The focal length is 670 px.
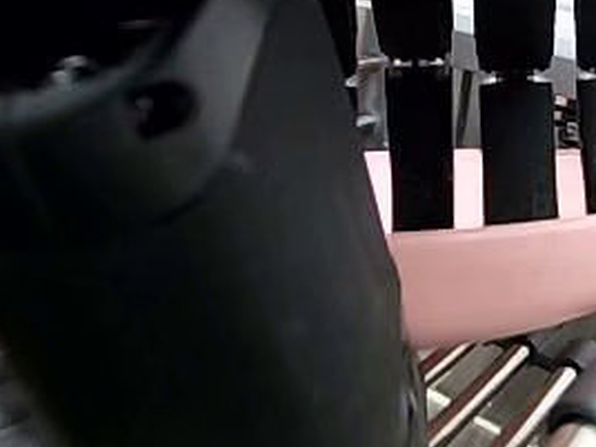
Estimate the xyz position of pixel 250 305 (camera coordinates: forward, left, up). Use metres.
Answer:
(0.061, 0.004, -0.007)

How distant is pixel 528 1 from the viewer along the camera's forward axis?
11.9 centimetres

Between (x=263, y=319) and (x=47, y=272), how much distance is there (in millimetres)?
17

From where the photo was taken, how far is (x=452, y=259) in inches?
3.42

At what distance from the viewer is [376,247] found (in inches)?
2.84

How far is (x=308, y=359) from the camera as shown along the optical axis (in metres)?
0.065

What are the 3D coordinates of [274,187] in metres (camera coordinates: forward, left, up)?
(0.060, 0.002, 0.003)

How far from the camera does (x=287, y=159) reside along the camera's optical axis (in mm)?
61

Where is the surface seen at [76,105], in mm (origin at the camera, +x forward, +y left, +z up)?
(51, 15, 8)

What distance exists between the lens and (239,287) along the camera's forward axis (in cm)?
6.0

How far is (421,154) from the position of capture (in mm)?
143

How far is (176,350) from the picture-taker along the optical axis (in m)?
0.060

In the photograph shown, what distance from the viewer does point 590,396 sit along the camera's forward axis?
0.315 feet
